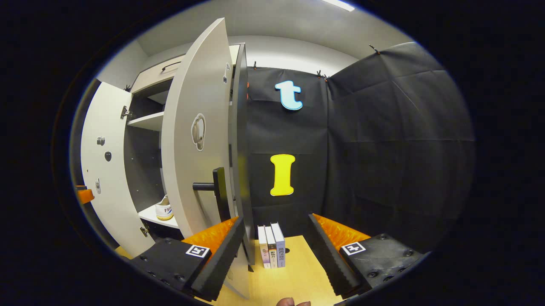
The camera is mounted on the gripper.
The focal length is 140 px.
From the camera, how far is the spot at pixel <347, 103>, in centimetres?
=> 77.8 centimetres
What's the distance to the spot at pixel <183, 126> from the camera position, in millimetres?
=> 114 millimetres
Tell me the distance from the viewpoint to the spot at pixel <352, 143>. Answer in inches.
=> 29.7 inches
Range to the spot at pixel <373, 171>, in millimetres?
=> 603 millimetres
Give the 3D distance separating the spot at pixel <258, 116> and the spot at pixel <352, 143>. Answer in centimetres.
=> 64.4 centimetres
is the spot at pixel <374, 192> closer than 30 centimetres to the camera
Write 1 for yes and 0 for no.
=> 0
